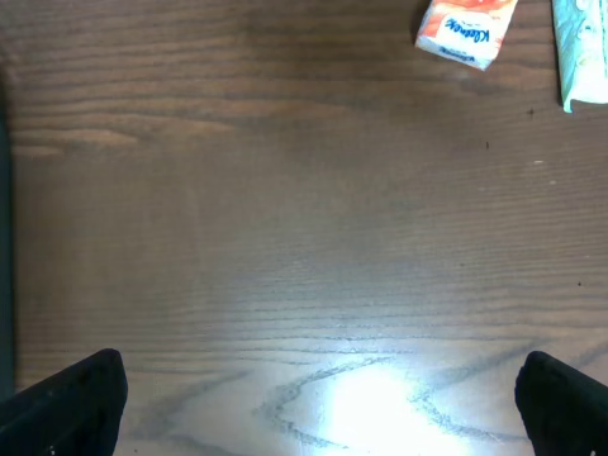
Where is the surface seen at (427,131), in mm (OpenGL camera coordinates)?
(90, 71, -298)

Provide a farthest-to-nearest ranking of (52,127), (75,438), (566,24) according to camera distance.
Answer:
(52,127), (566,24), (75,438)

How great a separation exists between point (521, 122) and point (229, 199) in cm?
22.1

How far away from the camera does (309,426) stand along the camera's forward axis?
0.313 meters

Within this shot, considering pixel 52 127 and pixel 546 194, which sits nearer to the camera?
pixel 546 194

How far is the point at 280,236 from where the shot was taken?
0.311 m

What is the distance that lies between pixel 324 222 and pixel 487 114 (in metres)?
0.141

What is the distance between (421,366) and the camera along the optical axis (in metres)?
0.303

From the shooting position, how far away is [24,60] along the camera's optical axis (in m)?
0.327

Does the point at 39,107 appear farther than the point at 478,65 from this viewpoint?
Yes

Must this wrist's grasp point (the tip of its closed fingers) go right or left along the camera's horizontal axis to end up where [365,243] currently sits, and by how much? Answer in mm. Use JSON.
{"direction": "right", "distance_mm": 43}

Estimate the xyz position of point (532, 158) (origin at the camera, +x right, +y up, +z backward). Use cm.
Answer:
(16.6, 5.0, -29.1)

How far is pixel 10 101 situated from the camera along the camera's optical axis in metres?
0.329

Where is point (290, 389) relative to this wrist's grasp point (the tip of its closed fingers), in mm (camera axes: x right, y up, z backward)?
(-12, -89, -219)

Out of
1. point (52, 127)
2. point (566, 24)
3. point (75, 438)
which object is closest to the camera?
point (75, 438)

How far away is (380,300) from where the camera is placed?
1.000 feet

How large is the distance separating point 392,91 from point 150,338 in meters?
0.263

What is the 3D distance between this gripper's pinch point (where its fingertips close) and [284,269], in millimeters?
217

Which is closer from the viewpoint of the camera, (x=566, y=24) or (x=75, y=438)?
(x=75, y=438)

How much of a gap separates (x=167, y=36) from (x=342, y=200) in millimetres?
182

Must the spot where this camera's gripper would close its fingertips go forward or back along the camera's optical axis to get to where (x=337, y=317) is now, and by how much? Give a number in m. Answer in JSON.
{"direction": "forward", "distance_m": 0.213}

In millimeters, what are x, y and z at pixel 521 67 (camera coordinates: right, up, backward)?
(157, 116, -290)

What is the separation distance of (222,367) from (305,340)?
6.9 cm

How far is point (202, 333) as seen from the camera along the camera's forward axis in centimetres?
31.9

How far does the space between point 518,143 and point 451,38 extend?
9.0cm

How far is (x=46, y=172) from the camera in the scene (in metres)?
0.328

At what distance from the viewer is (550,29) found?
0.287 metres
